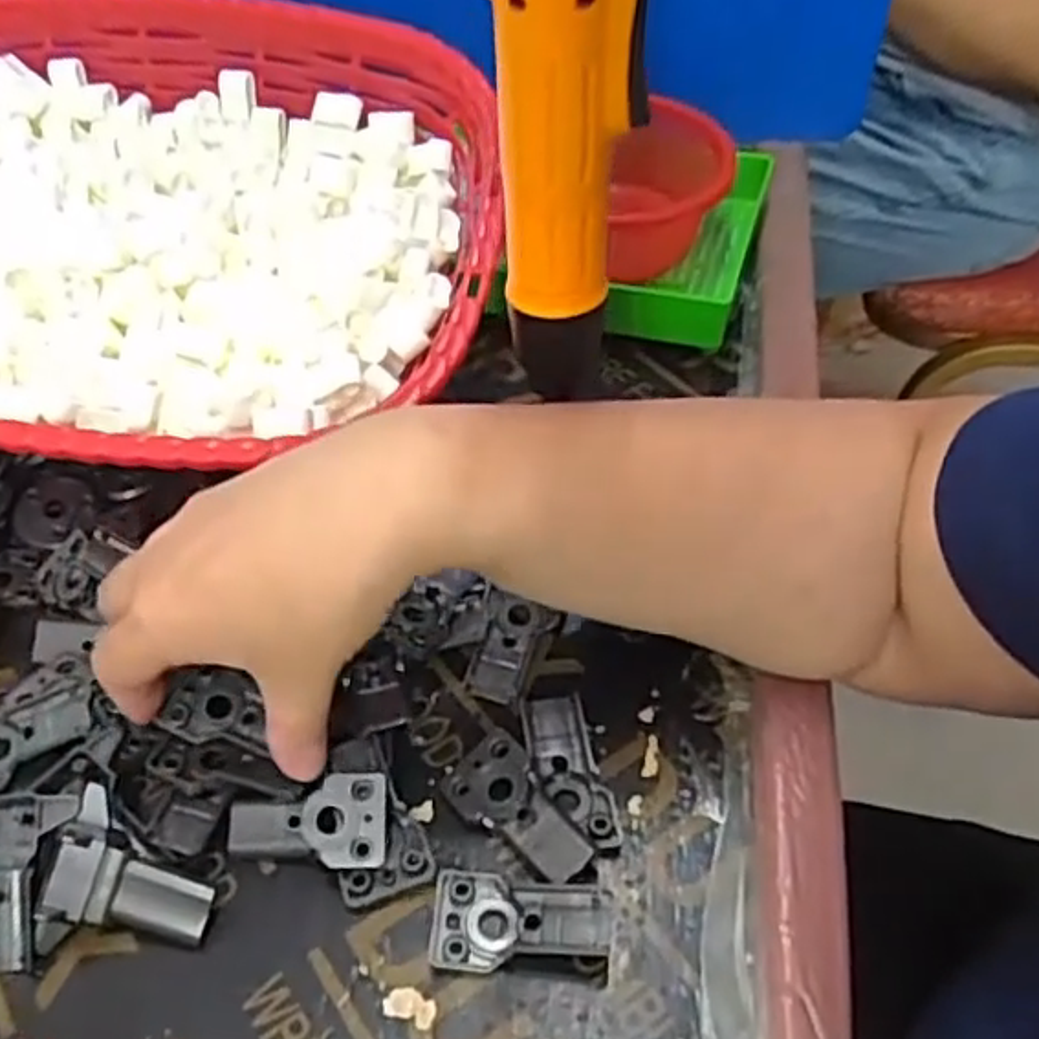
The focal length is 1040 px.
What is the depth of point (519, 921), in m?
0.35
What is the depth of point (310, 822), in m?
0.37
